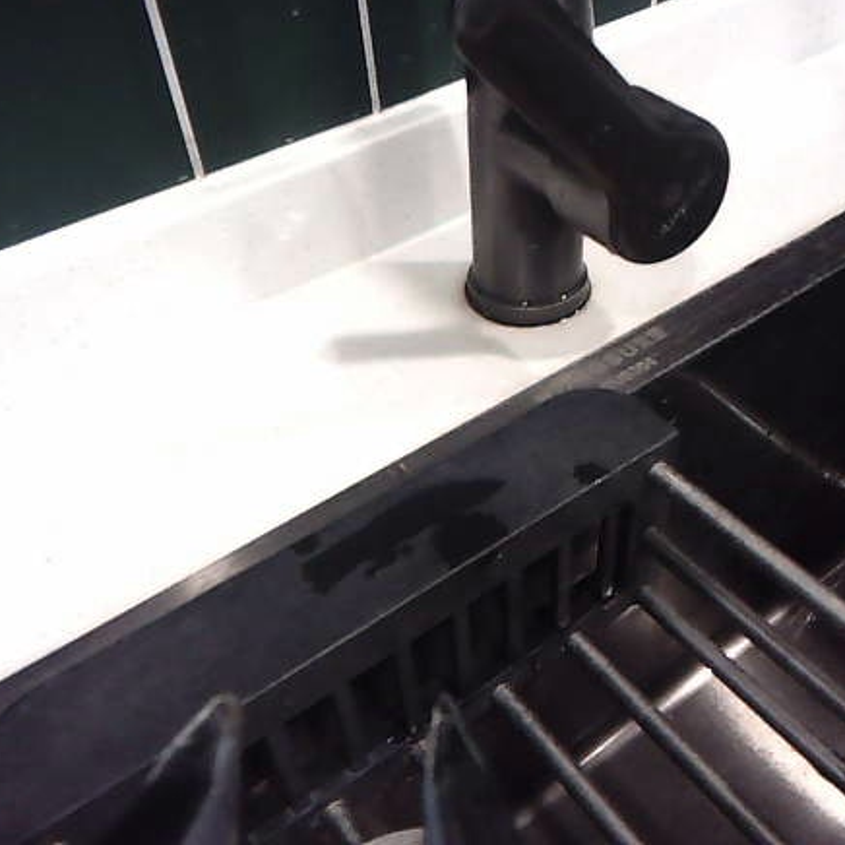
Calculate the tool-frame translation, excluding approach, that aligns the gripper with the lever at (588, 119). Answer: right 4.9 cm; up 3.1 cm
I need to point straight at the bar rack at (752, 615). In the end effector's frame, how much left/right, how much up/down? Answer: right 10.9 cm; down 11.3 cm
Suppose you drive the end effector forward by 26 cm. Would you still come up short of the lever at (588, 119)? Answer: no
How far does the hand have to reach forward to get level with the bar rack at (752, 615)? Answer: around 13.8 cm
